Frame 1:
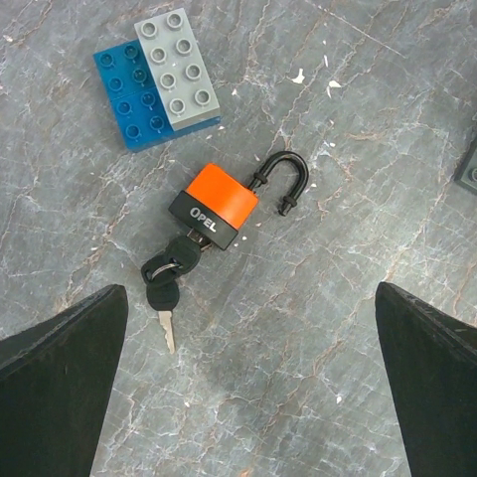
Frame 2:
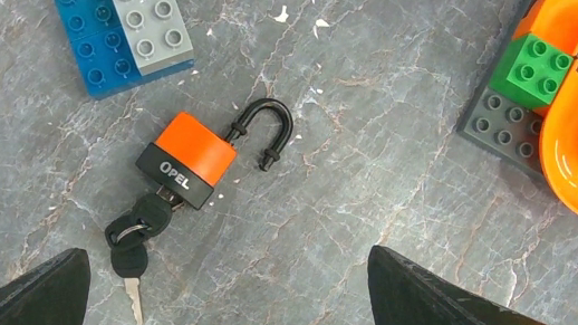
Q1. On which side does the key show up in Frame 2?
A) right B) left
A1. B)

